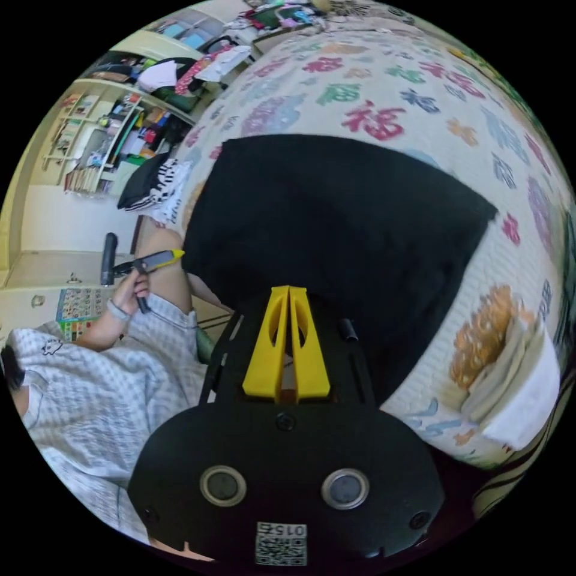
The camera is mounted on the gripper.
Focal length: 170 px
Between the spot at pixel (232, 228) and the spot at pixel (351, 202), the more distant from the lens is the spot at pixel (232, 228).
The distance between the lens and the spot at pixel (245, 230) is 30.3 cm.
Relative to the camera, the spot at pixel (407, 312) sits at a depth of 19.2 cm.
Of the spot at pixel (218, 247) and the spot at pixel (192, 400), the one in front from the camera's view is the spot at pixel (192, 400).
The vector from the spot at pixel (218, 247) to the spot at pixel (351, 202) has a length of 27.3 cm.
